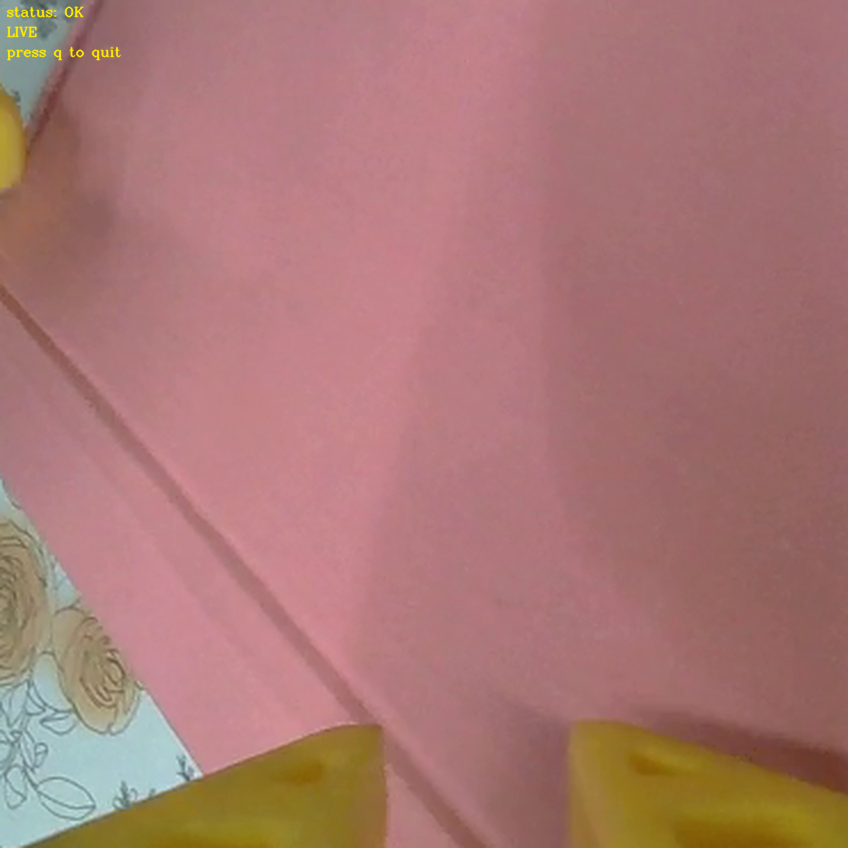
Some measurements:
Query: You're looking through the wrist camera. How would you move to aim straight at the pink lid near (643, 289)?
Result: Right by 20 mm / up by 42 mm.
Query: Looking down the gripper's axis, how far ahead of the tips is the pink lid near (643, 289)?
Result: ~31 mm.
